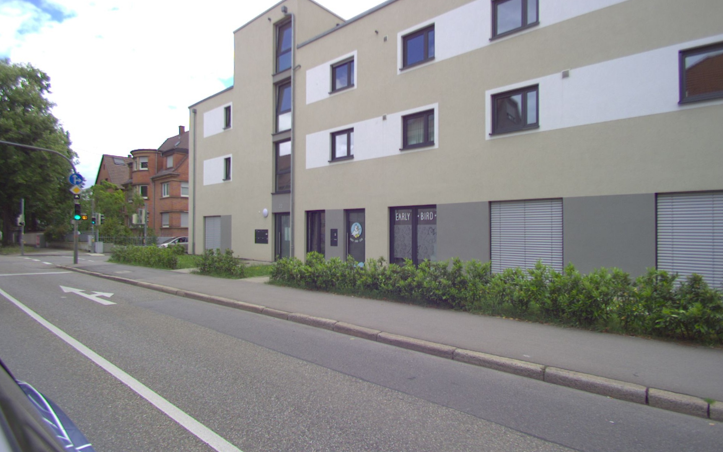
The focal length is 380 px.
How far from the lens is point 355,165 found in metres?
15.1

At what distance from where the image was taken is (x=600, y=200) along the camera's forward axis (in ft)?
31.9

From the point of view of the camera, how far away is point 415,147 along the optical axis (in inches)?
524

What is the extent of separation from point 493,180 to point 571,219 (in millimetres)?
2384

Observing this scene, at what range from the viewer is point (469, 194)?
1200 centimetres

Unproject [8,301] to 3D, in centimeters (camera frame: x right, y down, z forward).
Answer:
(-833, 173, 888)

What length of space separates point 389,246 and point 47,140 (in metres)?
36.9

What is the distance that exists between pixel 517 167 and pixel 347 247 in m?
7.18

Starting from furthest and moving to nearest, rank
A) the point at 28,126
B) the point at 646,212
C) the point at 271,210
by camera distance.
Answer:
the point at 28,126, the point at 271,210, the point at 646,212

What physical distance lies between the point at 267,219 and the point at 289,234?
5.21ft

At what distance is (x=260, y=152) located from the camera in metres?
19.4

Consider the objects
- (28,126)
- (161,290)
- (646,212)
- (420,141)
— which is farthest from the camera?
(28,126)

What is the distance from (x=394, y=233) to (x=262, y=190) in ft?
26.9

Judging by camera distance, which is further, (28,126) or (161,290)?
(28,126)

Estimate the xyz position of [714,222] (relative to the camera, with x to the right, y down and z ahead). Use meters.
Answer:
(7.73, -0.07, 8.49)

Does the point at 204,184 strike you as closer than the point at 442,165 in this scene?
No

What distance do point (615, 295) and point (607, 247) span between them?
4844 mm

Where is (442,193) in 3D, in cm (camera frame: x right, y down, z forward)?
(268, -104, 1263)

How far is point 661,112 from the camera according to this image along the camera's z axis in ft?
29.6

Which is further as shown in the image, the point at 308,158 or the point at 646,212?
the point at 308,158

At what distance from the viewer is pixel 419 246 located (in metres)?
13.5

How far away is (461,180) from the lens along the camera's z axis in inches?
479

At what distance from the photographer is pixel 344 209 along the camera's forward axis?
15477 mm
